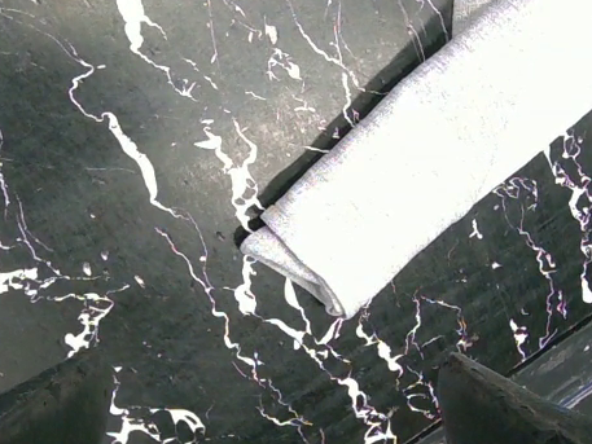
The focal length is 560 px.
how far sideways is the soft light-grey woven cloth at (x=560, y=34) from the tool tip
Report lengths in centimetres. Round it. 16 centimetres right
How far into the scene is the soft light-grey woven cloth, counting from the camera? Report lengths in centimetres. Round it. approx. 31 centimetres
